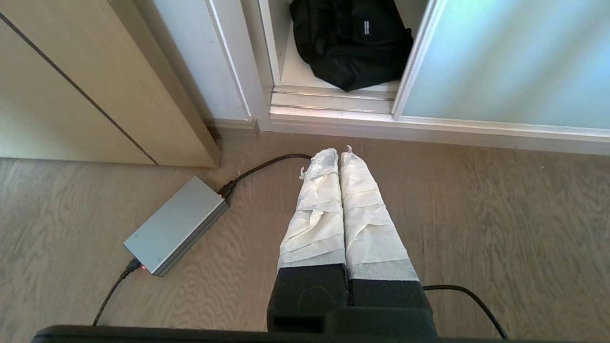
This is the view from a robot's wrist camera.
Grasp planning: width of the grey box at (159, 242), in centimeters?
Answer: Around 11.2 cm, I'd say.
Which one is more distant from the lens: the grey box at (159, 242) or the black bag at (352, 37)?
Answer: I'd go with the black bag.
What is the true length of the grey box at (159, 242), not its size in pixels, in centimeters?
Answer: Maybe 21.3 cm.
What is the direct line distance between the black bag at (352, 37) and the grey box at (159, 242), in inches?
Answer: About 26.8 in apart.
